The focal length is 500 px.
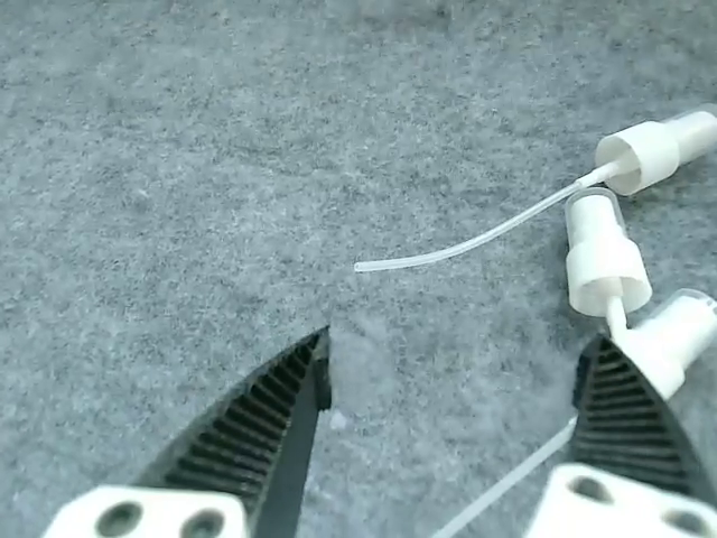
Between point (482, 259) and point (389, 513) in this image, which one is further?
point (482, 259)

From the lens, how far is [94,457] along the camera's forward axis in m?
0.173

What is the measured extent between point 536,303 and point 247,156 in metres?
0.133

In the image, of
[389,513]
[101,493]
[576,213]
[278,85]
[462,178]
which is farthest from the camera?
[278,85]

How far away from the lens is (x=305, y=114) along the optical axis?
225 millimetres

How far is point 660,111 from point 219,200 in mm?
183

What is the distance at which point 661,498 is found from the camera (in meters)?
0.073

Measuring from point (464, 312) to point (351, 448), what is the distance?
60 mm

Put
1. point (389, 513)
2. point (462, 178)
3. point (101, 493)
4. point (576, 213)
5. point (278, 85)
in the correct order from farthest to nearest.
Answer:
point (278, 85) → point (462, 178) → point (576, 213) → point (389, 513) → point (101, 493)

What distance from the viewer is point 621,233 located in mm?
165

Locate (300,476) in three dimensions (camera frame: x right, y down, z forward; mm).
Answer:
(-12, 43, 106)

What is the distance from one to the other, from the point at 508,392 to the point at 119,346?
14.1 centimetres

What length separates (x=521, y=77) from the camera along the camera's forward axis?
219 millimetres

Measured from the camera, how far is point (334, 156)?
214 mm

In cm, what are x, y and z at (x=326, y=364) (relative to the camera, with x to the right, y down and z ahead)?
(-0.8, 2.3, 12.2)

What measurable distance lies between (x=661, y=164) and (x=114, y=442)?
211 millimetres

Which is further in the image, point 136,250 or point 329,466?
point 136,250

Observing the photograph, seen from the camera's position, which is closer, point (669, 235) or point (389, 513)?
point (389, 513)

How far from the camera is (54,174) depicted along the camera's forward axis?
23.0cm

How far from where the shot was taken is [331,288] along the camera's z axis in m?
0.189

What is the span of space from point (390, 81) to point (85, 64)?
6.18 inches

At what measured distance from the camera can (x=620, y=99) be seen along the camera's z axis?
20.8 cm

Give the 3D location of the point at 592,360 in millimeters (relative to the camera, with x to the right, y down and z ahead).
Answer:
(51, 20, 110)
